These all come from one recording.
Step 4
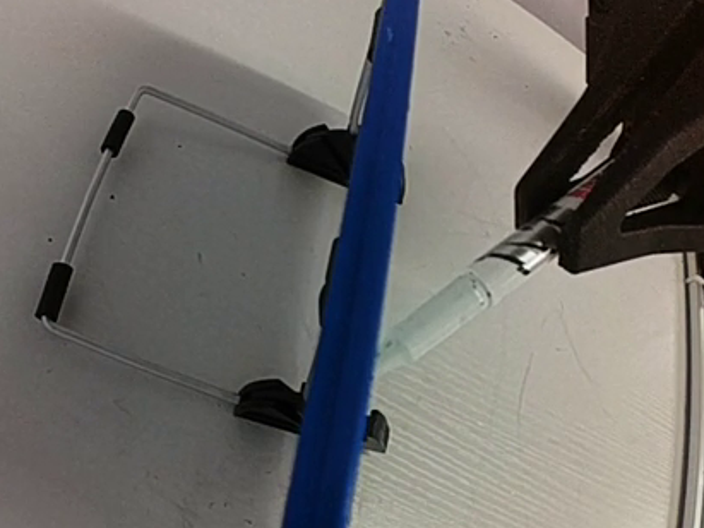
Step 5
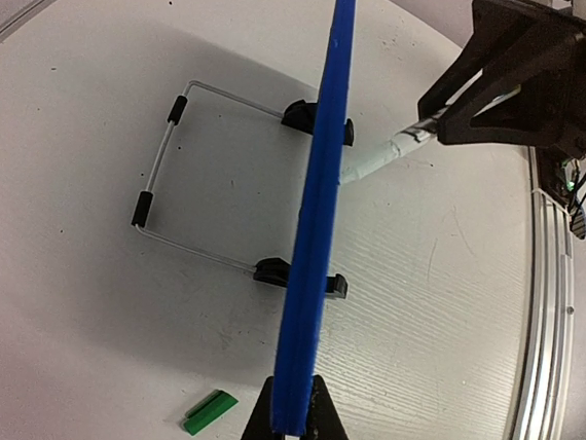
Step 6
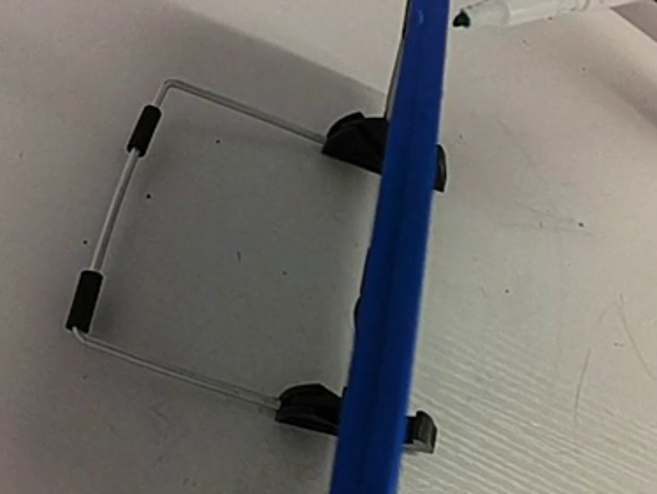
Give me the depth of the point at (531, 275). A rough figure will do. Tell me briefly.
Roughly 349 millimetres from the viewpoint.
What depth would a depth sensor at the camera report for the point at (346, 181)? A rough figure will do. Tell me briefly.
It's roughly 340 millimetres from the lens.
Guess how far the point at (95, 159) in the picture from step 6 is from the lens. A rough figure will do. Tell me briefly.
301 millimetres or so.
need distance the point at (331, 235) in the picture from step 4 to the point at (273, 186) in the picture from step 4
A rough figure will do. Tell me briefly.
About 44 millimetres.
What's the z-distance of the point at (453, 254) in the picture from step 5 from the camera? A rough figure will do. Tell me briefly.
346 millimetres or so.
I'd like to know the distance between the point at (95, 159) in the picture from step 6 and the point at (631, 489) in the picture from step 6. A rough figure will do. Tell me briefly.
roughly 354 millimetres
